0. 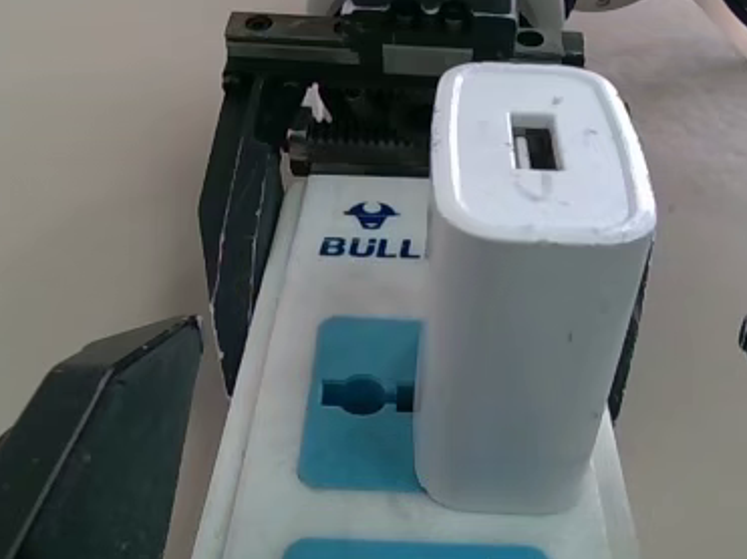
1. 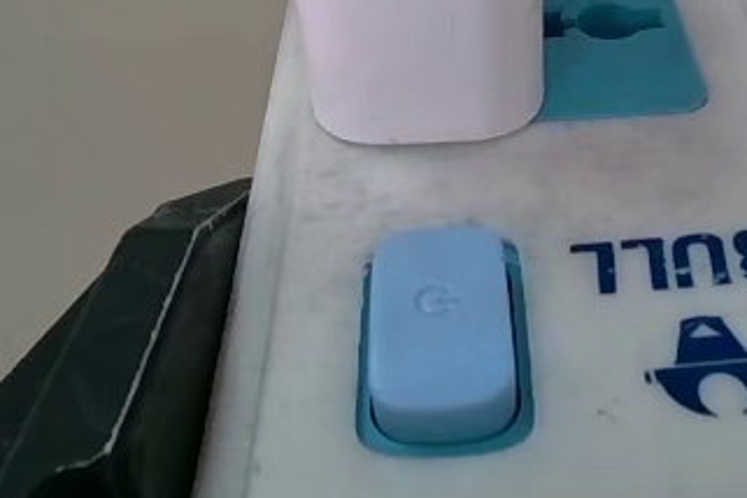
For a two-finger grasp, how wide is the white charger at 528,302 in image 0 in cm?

Approx. 2.3 cm.

